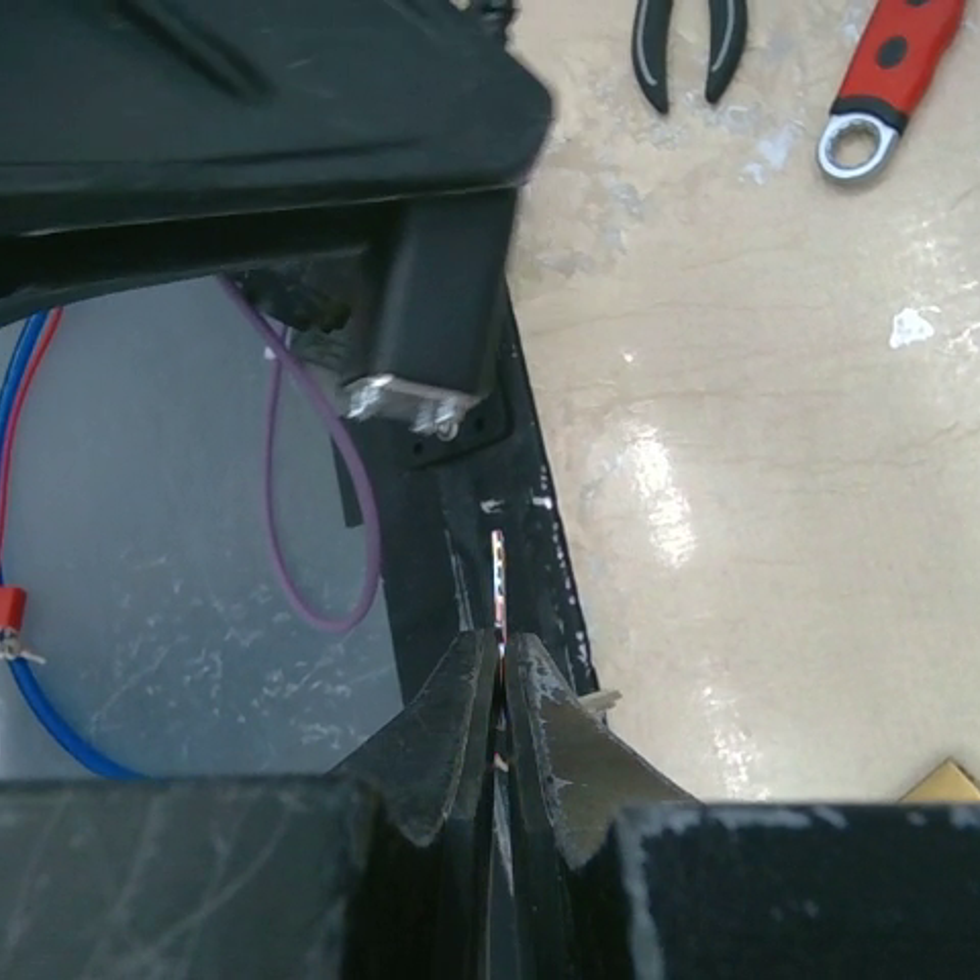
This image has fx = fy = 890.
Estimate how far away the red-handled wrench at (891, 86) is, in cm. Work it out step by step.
Real span ≈ 3.4 cm
Opposite edges: (850, 66), (920, 100)
Span in pixels = √((920 − 850)² + (100 − 66)²) = 78 px
Depth = focal length × real span / span in pixels = 890 × 3.4 / 78 = 38.8 cm
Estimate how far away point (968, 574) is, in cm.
35.5
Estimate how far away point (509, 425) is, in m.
0.463
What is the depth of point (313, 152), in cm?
10.3
